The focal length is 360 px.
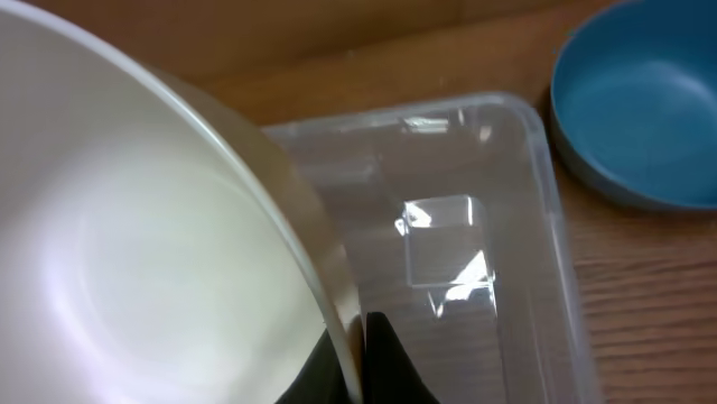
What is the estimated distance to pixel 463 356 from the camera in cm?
28.4

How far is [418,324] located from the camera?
11.78 inches

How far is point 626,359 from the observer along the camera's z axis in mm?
257

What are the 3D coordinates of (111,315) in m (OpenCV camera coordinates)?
(-0.098, 0.046, 0.145)

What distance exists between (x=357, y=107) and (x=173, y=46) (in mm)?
213

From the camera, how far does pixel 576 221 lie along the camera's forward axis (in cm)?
29.4

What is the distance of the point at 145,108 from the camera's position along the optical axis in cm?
11.0

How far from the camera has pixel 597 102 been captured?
31.9 cm

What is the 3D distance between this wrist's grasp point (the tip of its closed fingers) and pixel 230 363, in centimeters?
7.9

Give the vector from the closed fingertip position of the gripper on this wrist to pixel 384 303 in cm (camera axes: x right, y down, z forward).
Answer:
(2.5, 5.3, 21.6)

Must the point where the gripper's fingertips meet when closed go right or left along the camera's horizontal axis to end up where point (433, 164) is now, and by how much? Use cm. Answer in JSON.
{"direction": "right", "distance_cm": 5.7}

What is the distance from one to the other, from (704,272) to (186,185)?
345 millimetres

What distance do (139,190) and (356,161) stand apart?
0.147 m

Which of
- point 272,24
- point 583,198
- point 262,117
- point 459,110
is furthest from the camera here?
point 262,117

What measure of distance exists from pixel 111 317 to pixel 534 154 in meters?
0.208

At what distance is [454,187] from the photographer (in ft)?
1.019

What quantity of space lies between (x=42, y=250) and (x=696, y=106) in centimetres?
44.2

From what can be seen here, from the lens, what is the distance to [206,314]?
0.145 metres

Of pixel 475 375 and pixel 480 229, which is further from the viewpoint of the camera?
pixel 480 229

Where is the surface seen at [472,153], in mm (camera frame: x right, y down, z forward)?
(79, -32, 244)

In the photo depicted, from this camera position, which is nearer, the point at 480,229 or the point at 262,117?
the point at 480,229

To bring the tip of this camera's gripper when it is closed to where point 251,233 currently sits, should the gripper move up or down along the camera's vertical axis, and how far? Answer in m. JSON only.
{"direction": "up", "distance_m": 0.023}

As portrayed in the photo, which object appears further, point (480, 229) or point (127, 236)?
point (480, 229)

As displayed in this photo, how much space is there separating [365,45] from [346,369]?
0.394 meters

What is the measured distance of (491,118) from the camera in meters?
0.203

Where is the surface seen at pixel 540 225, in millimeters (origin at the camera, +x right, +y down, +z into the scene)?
(91, 12, 178)

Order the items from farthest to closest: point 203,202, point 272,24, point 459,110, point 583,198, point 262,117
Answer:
point 262,117
point 272,24
point 583,198
point 459,110
point 203,202
